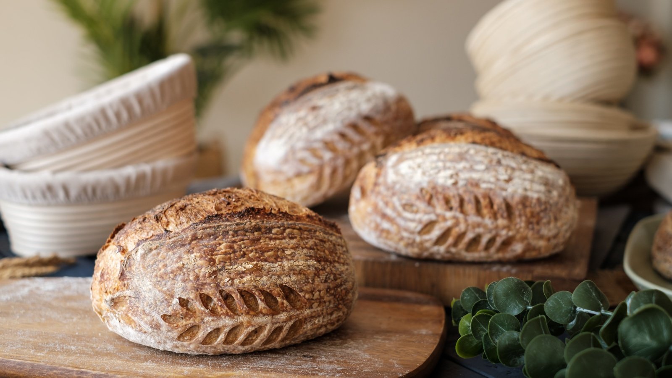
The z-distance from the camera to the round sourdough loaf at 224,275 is 753 millimeters.
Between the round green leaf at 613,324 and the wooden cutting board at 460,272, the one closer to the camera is the round green leaf.
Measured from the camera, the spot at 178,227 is 780 millimeters away.
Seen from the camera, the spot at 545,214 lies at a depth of 916 millimeters.
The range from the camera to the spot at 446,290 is 931 millimeters.
